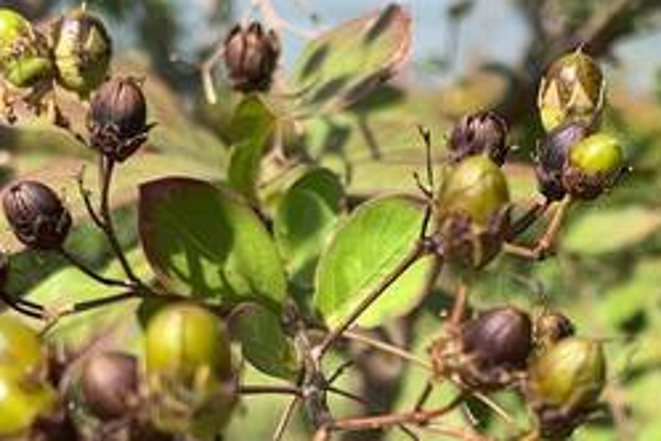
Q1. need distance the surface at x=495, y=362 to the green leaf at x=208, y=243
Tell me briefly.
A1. approx 4.4 cm

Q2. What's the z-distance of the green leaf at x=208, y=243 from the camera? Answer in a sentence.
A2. I'd estimate 26.2 cm.

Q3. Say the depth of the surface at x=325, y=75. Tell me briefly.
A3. Roughly 31.1 cm from the viewpoint.

